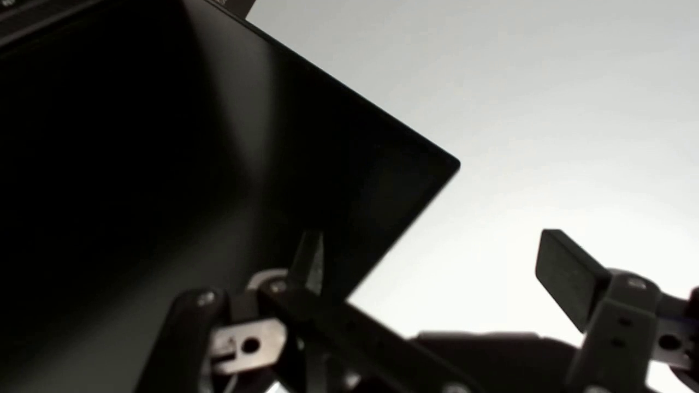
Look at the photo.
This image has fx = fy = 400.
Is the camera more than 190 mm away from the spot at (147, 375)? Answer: no
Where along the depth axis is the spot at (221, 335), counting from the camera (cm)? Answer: 9.9
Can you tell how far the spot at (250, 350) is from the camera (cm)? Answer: 11.5
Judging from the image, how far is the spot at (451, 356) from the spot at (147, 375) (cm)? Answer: 6.5
